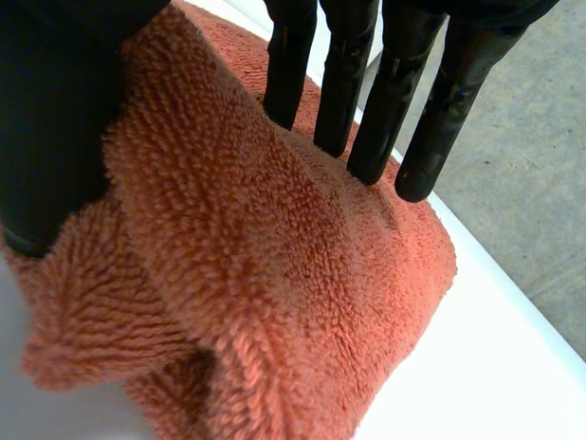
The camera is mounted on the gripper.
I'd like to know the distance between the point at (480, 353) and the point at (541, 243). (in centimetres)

41.5 centimetres.

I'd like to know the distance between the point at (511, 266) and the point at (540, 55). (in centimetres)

35.7 centimetres.

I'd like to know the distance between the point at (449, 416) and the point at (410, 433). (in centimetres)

3.8 centimetres.

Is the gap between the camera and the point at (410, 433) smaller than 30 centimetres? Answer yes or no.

Yes.

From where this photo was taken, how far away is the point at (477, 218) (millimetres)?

647 millimetres.

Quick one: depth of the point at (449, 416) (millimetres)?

174 millimetres.

